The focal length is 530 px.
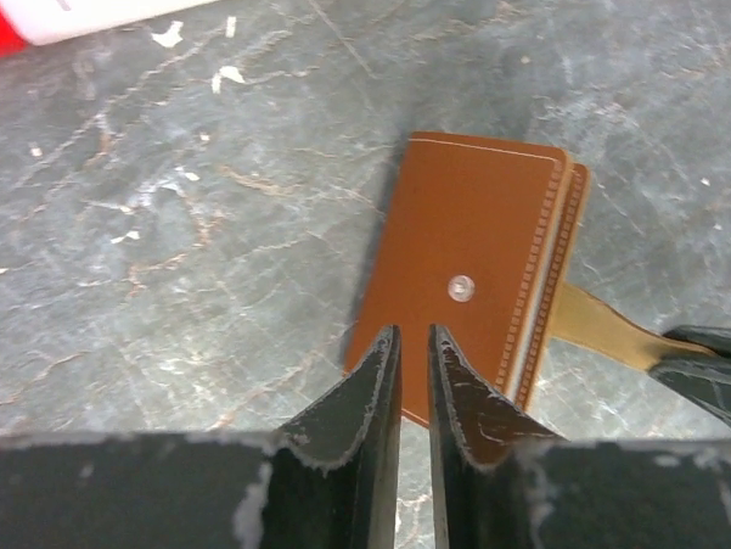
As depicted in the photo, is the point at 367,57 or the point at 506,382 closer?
the point at 506,382

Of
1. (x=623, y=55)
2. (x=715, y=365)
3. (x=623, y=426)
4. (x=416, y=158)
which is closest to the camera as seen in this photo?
(x=715, y=365)

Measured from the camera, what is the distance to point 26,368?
212 mm

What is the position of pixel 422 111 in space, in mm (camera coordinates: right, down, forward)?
(24, -68, 219)

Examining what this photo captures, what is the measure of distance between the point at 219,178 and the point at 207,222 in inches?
0.70

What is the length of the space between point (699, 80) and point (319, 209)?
0.624 ft

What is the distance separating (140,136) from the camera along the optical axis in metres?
0.207

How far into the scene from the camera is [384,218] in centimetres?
22.2

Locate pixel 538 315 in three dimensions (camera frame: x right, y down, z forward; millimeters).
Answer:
(57, 14, 169)

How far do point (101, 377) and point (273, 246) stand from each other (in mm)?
83

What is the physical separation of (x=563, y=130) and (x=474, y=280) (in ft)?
0.314

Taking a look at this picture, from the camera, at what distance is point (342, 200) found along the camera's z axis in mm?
219

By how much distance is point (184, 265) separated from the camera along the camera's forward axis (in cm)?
21.4

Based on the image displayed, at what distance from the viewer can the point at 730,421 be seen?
0.147m

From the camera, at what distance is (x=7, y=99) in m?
0.200

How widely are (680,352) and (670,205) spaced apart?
0.401ft

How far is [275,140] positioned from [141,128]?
0.049 meters

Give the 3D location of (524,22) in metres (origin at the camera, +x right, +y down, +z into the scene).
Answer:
(0.069, -0.109, 0.219)

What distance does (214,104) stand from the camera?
208mm

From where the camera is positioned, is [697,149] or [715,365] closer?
[715,365]

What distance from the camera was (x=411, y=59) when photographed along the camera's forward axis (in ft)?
0.707

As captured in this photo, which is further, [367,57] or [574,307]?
[367,57]

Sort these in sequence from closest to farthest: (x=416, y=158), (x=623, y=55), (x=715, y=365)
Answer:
(x=715, y=365), (x=416, y=158), (x=623, y=55)
